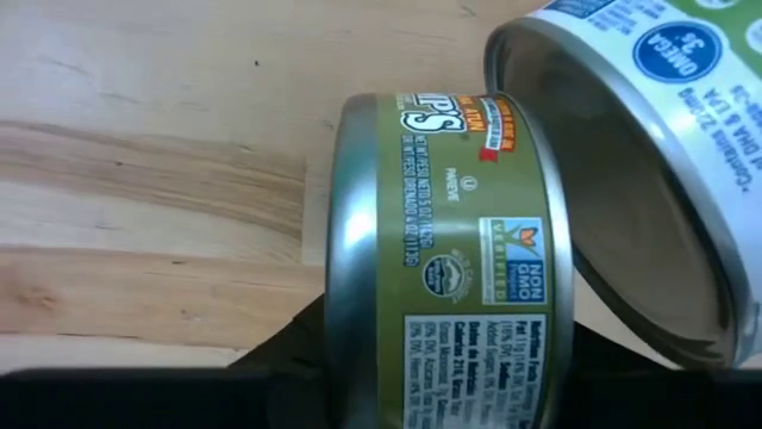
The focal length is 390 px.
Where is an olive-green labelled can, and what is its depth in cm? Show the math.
Location: (450, 299)
Endpoints: (328, 260), (570, 260)
Apparent size = 570 - 328 = 242 px
Real size ≈ 3.6 cm
Distance = focal length * real size / apparent size = 390 * 3.6 / 242 = 5.8 cm
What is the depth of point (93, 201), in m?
0.13
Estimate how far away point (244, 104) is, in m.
0.12
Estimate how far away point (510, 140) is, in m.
0.07
